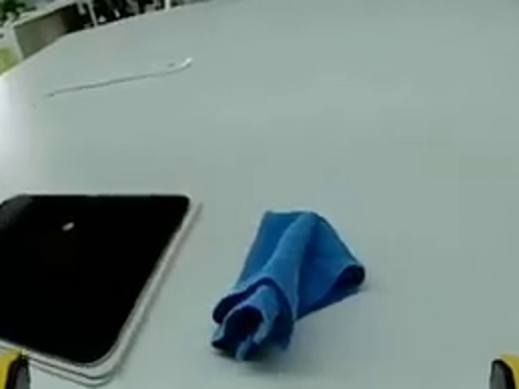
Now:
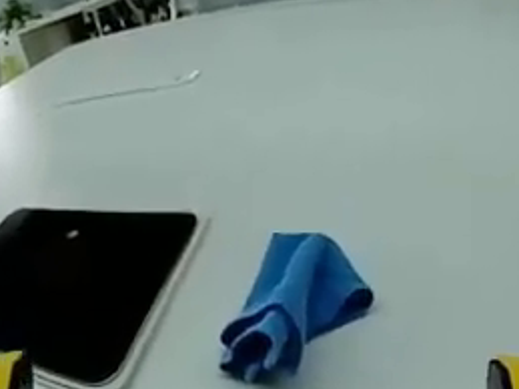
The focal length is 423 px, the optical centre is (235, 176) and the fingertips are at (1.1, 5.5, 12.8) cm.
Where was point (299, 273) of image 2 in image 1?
[291, 250]
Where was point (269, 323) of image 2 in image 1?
[260, 298]
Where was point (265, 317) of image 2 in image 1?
[256, 292]
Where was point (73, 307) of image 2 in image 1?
[66, 291]
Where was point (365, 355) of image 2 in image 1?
[358, 333]
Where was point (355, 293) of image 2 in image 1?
[347, 270]
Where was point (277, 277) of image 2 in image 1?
[268, 254]
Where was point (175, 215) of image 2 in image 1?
[168, 198]
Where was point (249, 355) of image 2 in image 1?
[240, 331]
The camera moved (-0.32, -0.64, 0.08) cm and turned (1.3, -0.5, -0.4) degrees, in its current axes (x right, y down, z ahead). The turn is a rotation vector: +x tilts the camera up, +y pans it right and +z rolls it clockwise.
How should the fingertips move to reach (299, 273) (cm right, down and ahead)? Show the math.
In image 1: (291, 250)
Lens distortion: small
Corrected for the turn = (291, 250) rotated by (-1.3, 0.5, 0.4) degrees = (294, 260)
Shift in y = 260 − 273 = -13 px
Pixels from centre = 260 − 176 = 84 px
Depth = (focal length × move down − pixels from centre × move ahead) ÷ shift = (423 × (-0.64) − 84 × 0.08) ÷ (-13) = (-270.72 − 6.72) ÷ (-13) = -277.44 ÷ (-13) = 21.3 cm
Right of the camera ≈ 3.3 cm
Down from the camera ≈ 5.1 cm
From the fingertips = (right, down, depth) − fingertips = (3.3, 5.1, 21.3) − (1.1, 5.5, 12.8) = (2.2, -0.4, 8.5) cm
If I closed now, would that point be between the fingertips? no
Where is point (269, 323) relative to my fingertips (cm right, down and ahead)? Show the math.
In image 1: (260, 298)
Lens distortion: too large to triangulate
Depth by eye ≈ 18.1 cm
Right of the camera ≈ 1.5 cm
Down from the camera ≈ 6.6 cm
From the fingertips = (right, down, depth) − fingertips = (1.5, 6.6, 18.1) − (1.1, 5.5, 12.8) = (0.4, 1.1, 5.3) cm
If I closed now, would that point be between the fingertips? no
